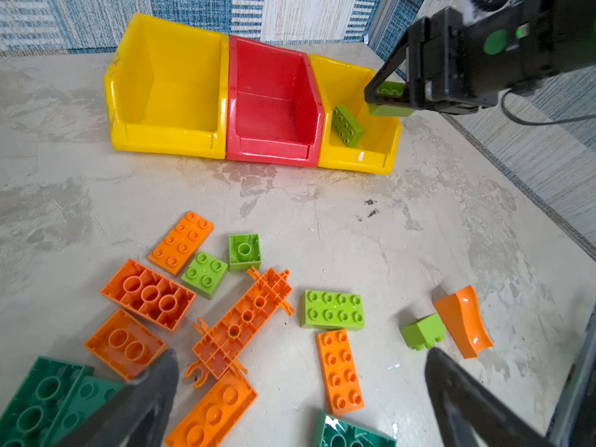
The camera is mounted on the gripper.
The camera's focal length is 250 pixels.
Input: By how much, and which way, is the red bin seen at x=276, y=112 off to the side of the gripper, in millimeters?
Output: Left by 36 millimeters
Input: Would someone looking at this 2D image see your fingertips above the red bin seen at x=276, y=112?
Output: No
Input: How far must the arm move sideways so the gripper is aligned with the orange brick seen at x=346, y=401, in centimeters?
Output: Right by 4.2 centimeters
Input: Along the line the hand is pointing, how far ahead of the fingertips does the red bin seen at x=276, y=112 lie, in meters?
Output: About 0.391 meters
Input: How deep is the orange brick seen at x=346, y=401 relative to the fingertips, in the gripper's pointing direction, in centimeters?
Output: About 6.9 centimeters
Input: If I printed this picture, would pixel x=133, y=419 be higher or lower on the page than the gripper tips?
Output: Lower
